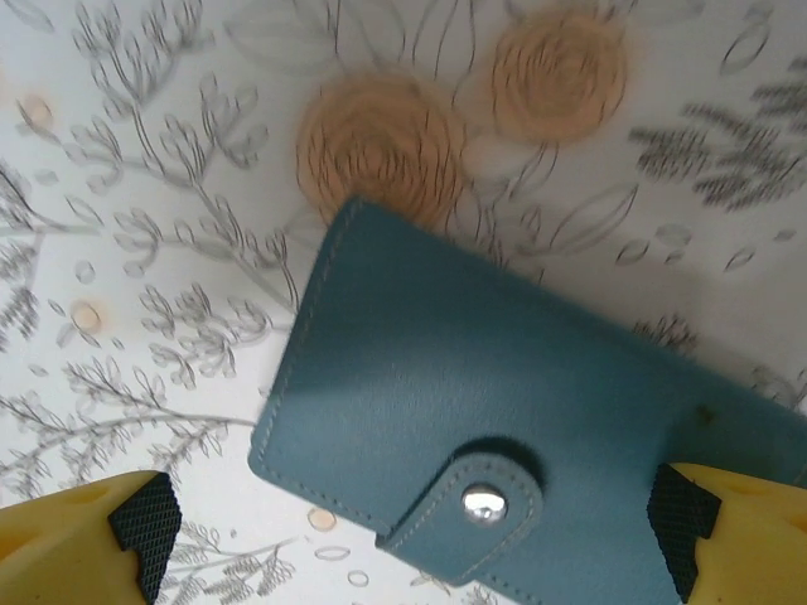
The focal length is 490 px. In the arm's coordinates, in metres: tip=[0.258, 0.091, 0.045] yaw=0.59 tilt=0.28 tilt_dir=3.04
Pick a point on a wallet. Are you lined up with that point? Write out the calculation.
Wallet: at (505, 403)
Where the gripper would land: (431, 435)
Error right in the picture ≈ 0.016 m
Error up in the picture ≈ 0.010 m
Picture right, in the arm's axes = (cos(yaw), sin(yaw)) = (cos(0.59), sin(0.59)) = (0.831, 0.556)
Picture up, in the arm's axes = (-sin(yaw), cos(yaw)) = (-0.556, 0.831)
Move = error right × picture right + error up × picture up = 0.016 × (0.831, 0.556) + 0.010 × (-0.556, 0.831) = (0.008, 0.017) m
Target = tip + move = (0.258, 0.091) + (0.008, 0.017) = (0.266, 0.108) m
Distance to move = √(0.008² + 0.017²) = 0.019 m
Lined up (within 0.02 m)? 0.019 < 0.02, so yes
